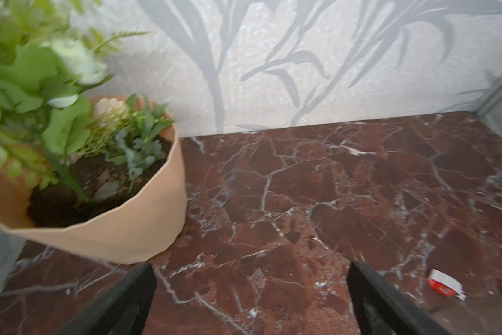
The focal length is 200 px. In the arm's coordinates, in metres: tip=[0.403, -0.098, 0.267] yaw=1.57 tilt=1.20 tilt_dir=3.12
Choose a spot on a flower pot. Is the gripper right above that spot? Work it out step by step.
Flower pot: pixel (124, 236)
Where the gripper would land: (242, 326)
Error right in the picture ≈ -0.136 m
Error up in the picture ≈ 0.065 m
Picture right, in the arm's axes = (cos(yaw), sin(yaw)) = (cos(1.57), sin(1.57)) = (0.001, 1.000)
Picture up, in the arm's axes = (-sin(yaw), cos(yaw)) = (-1.000, 0.001)
Move = error right × picture right + error up × picture up = -0.136 × (0.001, 1.000) + 0.065 × (-1.000, 0.001) = (-0.065, -0.136) m
New position = tip + move = (0.403, -0.098) + (-0.065, -0.136) = (0.338, -0.234) m
Length of the move = √((-0.065)² + (-0.136)²) = 0.151 m
Lined up (within 0.02 m)? 0.151 ≥ 0.02, so no
